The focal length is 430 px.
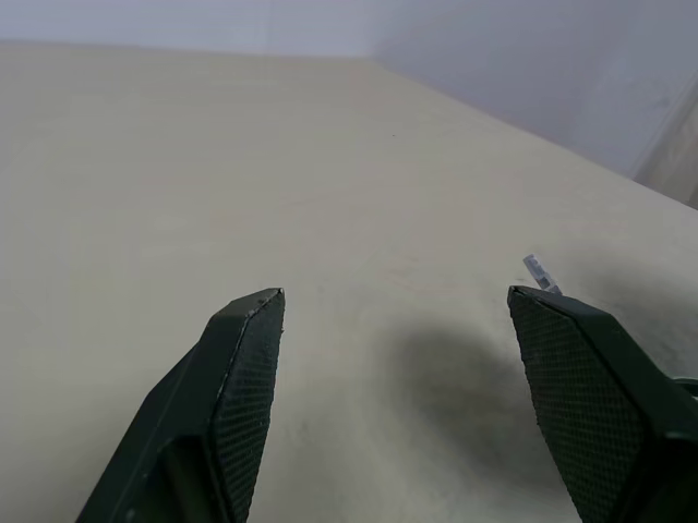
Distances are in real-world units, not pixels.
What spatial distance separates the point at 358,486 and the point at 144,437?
0.103 meters

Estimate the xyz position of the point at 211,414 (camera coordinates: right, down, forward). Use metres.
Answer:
(-0.019, 0.021, 0.060)

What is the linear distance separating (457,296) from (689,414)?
18.7cm

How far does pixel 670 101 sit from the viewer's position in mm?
925

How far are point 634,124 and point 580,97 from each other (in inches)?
5.30

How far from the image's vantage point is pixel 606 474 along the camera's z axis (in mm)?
65

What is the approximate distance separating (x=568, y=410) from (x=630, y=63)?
43.97 inches

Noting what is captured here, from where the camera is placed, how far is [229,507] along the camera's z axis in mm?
65

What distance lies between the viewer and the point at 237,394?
69 millimetres

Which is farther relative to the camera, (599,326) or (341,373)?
(341,373)

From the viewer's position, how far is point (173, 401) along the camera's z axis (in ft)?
0.204

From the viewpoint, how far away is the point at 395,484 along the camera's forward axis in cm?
14.7

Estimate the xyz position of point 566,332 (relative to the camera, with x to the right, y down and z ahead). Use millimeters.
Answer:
(39, 13, 77)

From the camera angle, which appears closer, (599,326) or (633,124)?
(599,326)

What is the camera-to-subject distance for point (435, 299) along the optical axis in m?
0.239

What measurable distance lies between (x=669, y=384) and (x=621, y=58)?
43.95 inches

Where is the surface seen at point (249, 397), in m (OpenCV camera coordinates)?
(-0.017, 0.023, 0.074)

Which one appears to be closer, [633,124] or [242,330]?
[242,330]

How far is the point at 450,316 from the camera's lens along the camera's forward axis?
229mm

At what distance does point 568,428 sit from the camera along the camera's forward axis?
0.250ft

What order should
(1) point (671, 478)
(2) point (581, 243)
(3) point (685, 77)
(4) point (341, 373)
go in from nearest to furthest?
(1) point (671, 478) → (4) point (341, 373) → (2) point (581, 243) → (3) point (685, 77)

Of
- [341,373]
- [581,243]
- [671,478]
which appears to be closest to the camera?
[671,478]
